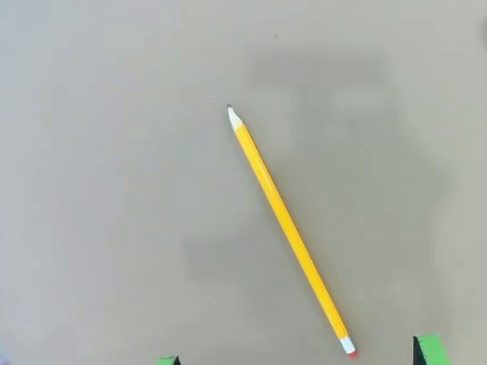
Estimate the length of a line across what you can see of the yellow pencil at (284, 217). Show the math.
Physical size ≈ 19.0 cm
Endpoints: (228, 106), (354, 357)
Size in pixels = √((354 − 228)² + (357 − 106)²) = 281 px
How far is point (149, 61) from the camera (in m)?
0.25
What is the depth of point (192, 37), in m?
0.24
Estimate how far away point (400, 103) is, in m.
0.24
